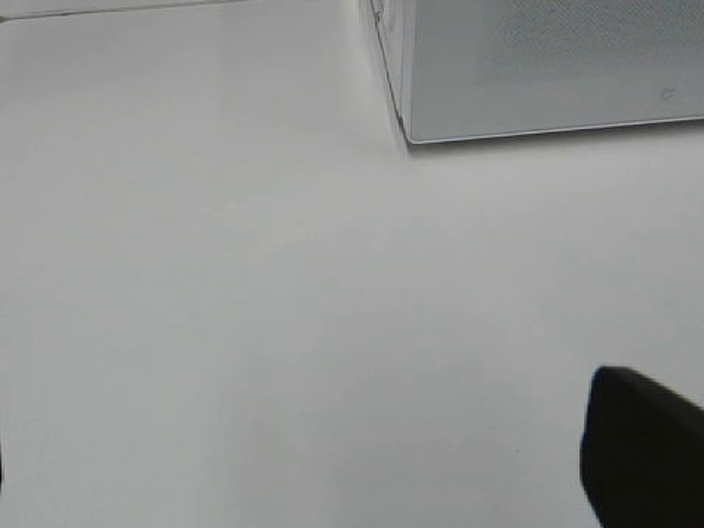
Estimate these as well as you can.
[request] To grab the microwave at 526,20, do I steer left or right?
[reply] right
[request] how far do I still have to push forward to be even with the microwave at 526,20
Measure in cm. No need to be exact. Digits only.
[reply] 36
